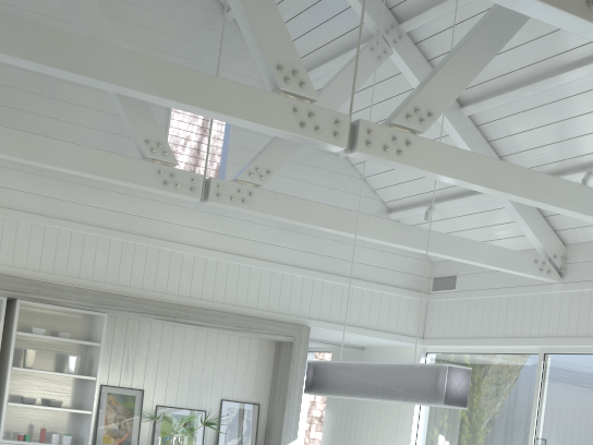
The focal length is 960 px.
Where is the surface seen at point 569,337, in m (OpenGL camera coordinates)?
(2.75, -1.15, -9.64)

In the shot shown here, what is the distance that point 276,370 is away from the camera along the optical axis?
11.1 meters

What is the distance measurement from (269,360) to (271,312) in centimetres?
67

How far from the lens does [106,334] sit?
10277 millimetres

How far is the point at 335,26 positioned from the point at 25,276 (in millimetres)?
3946

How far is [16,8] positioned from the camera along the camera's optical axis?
32.5 feet

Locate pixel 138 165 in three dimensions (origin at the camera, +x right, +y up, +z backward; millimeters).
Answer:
(-1265, 448, -7887)

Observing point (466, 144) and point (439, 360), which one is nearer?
point (466, 144)

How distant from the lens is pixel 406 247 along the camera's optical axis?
906 cm

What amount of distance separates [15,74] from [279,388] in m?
4.35

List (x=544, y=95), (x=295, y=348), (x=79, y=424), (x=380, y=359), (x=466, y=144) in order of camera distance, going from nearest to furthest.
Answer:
1. (x=544, y=95)
2. (x=466, y=144)
3. (x=79, y=424)
4. (x=295, y=348)
5. (x=380, y=359)

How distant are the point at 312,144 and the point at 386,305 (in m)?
5.82

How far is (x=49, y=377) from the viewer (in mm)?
10067

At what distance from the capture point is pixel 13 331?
9.53 metres

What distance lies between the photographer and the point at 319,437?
14.9 metres

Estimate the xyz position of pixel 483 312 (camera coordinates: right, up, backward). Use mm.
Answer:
(2124, -1017, -10921)

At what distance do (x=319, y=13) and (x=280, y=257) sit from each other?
2.67 metres

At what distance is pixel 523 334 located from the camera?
10251 millimetres

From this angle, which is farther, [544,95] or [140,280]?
[140,280]

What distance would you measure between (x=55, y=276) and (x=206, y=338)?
6.39 ft

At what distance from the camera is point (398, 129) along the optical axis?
20.9ft

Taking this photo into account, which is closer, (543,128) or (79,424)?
(543,128)

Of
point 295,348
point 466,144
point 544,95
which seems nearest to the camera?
point 544,95
